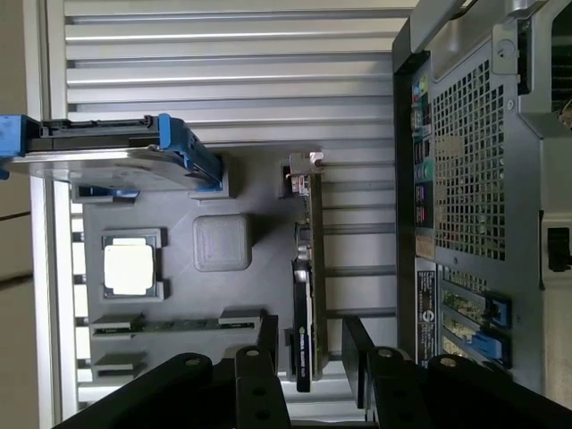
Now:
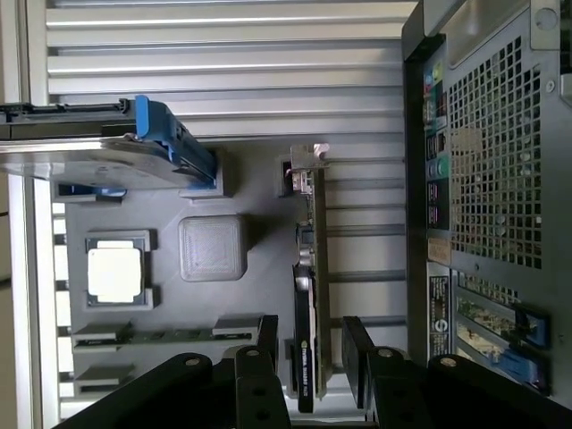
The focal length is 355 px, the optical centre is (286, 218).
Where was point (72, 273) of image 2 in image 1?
[89, 267]
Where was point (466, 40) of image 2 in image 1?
[448, 56]
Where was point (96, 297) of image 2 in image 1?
[111, 289]
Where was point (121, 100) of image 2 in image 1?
[145, 116]
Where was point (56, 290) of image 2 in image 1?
[74, 283]
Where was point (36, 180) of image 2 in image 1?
[55, 182]
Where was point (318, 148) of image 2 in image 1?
[313, 156]
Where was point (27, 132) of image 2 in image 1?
[66, 144]
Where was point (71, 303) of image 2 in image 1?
[88, 295]
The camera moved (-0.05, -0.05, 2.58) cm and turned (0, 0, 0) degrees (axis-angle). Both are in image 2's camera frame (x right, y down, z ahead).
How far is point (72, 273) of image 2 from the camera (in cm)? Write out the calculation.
Match in image 1: (89, 267)
Lens distortion: small
With the camera's turn undone = (89, 267) rotated by (0, 0, 0) degrees = (89, 267)
Disparity in x = 89 - 72 = 17 px
Pixels from centre = 89 - 286 = -197 px
Depth = (focal length * move right - pixels from centre * move ahead) / disparity = (355 * (-0.05) - (-197) * 2.58) / 17 = (-17.75 - (-508.26)) / 17 = 490.51 / 17 = 28.9 cm
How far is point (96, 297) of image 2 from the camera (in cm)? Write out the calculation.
Match in image 1: (111, 289)
Lens distortion: small
With the camera's turn undone = (111, 289) rotated by (0, 0, 0) degrees = (111, 289)
Disparity in x = 111 - 96 = 15 px
Pixels from centre = 111 - 286 = -175 px
Depth = (focal length * move right - pixels from centre * move ahead) / disparity = (355 * (-0.05) - (-175) * 2.58) / 15 = (-17.75 - (-451.5)) / 15 = 433.75 / 15 = 28.9 cm
